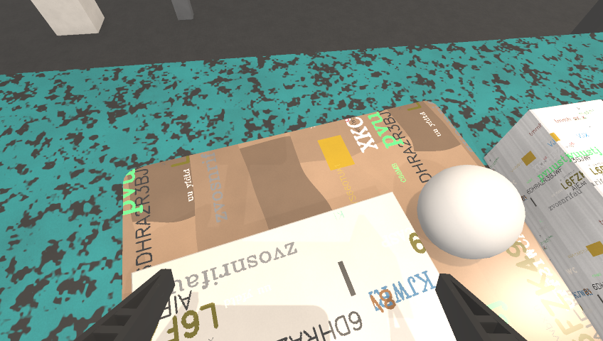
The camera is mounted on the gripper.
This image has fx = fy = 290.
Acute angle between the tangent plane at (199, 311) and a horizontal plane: 0 deg
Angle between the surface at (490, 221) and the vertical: 53 deg
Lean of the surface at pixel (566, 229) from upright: 0 deg
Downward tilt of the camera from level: 57 deg
